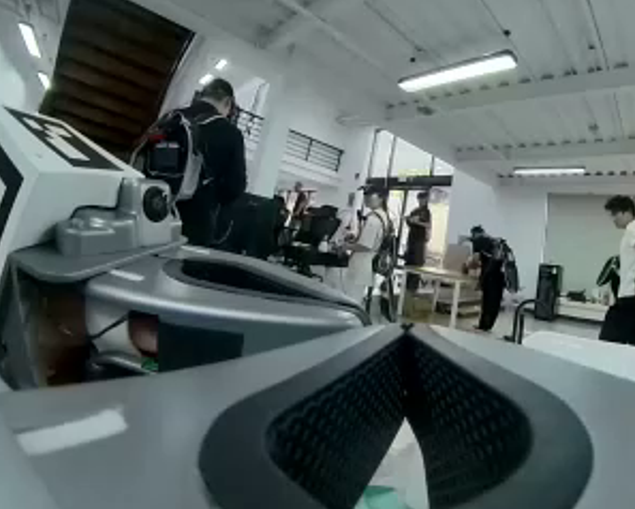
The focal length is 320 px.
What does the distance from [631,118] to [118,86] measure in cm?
617.9

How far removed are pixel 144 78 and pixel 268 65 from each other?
1525mm

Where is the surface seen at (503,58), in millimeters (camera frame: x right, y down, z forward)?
(1331, -1436, 1823)

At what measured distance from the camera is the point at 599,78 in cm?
185.5

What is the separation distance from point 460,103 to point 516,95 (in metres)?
0.69

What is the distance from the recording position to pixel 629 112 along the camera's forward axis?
2.29 m

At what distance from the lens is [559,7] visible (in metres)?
1.42

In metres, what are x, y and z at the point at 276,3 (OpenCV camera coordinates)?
(-0.491, -2.173, 2.402)

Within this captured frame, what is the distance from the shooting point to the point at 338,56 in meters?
3.07

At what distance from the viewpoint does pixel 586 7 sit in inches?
50.41

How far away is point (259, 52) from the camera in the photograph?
2.94 meters

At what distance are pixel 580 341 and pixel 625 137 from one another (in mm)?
3388

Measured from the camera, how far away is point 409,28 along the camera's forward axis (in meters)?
2.28

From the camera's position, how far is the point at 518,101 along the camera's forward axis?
100.41 inches

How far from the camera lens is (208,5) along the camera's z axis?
2.46 meters

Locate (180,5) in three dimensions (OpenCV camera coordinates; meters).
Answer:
(-1.354, -2.071, 2.359)

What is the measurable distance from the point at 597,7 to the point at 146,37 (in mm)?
4151
